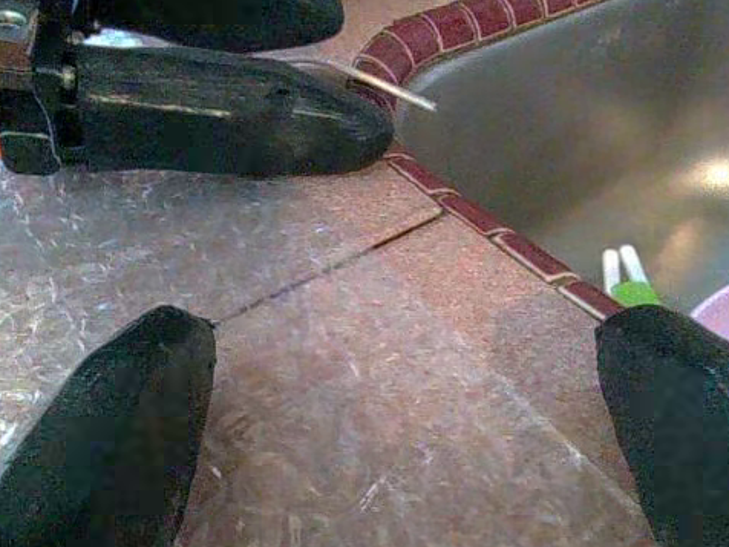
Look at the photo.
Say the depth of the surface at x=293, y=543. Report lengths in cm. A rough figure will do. Around 9 centimetres.
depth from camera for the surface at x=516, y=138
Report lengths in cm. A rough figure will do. Around 29 centimetres.
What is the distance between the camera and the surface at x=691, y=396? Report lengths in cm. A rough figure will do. Estimated at 8 centimetres.
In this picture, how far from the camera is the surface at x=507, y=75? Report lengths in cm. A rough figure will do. Maybe 26 centimetres.
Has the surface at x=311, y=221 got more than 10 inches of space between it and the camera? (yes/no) no
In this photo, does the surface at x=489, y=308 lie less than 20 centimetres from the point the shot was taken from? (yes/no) yes
